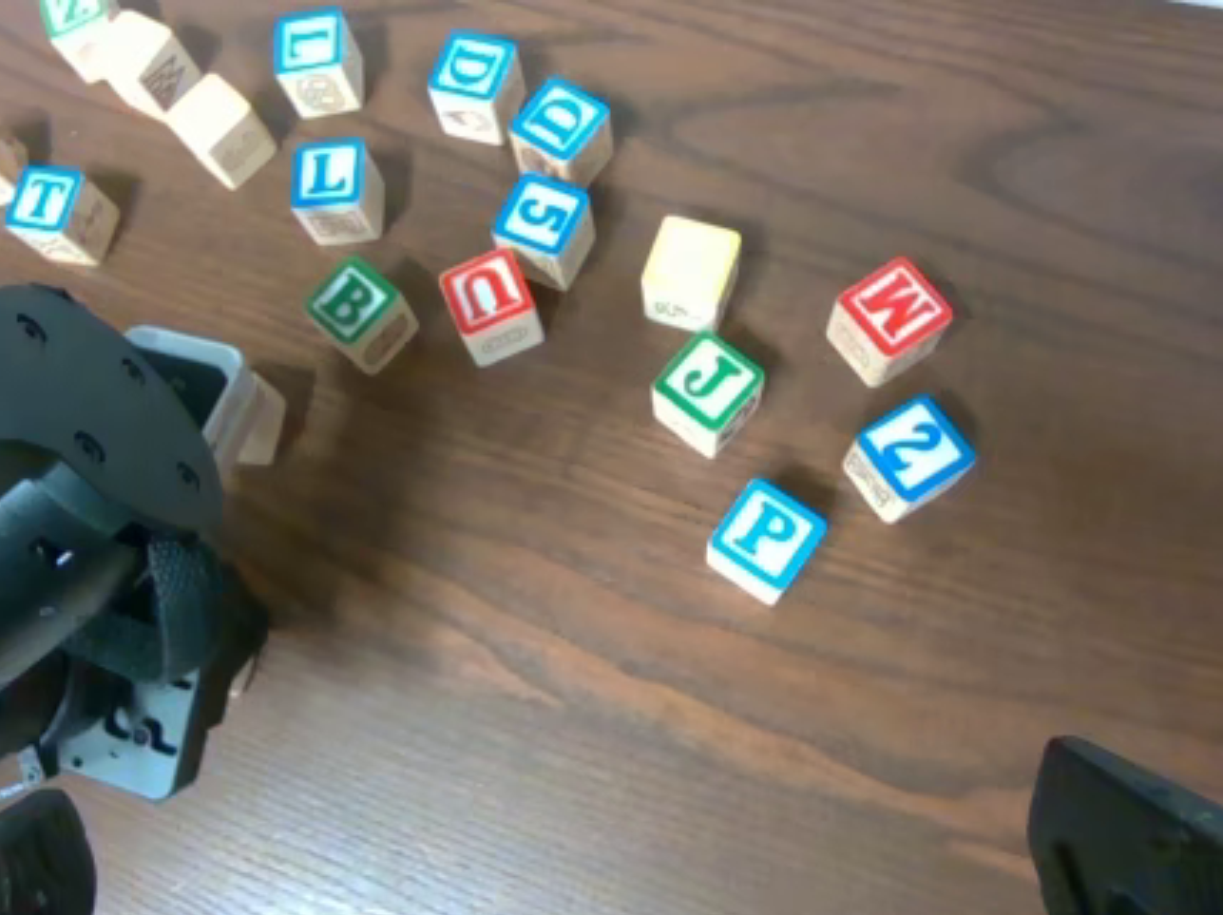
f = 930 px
The depth at the blank yellow cube @ <691, 272> is 34.5cm.
To grasp the blank yellow cube @ <691, 272>, the gripper must open about 3.2cm.
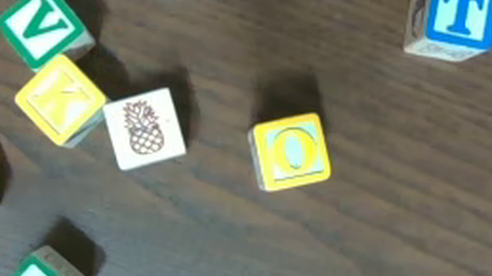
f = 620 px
The depth at the blank yellow cube @ <61, 99> is 27.3cm.
To grasp the yellow-faced cube @ <287, 141>, the gripper must open about 3.1cm.
